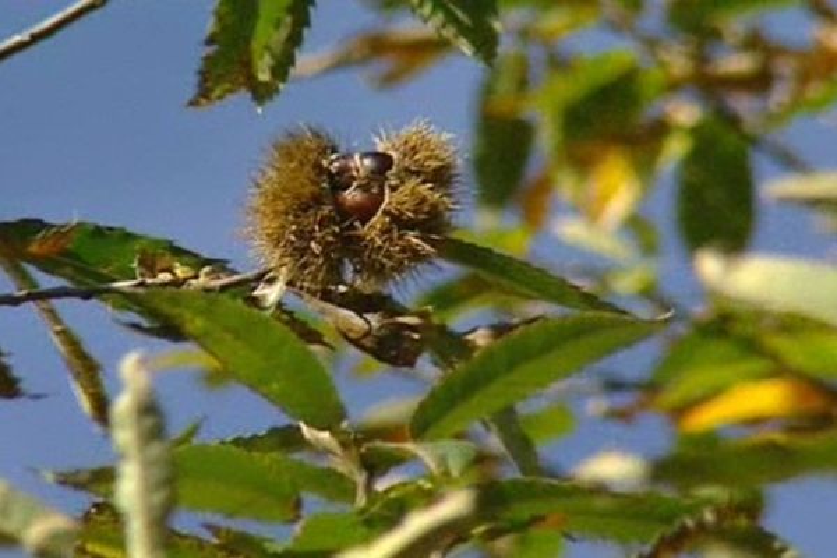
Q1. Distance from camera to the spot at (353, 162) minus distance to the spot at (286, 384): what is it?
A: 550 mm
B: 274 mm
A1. B

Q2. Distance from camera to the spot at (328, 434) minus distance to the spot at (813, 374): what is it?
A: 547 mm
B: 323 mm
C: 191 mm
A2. C

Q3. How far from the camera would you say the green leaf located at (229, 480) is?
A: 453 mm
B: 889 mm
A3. B

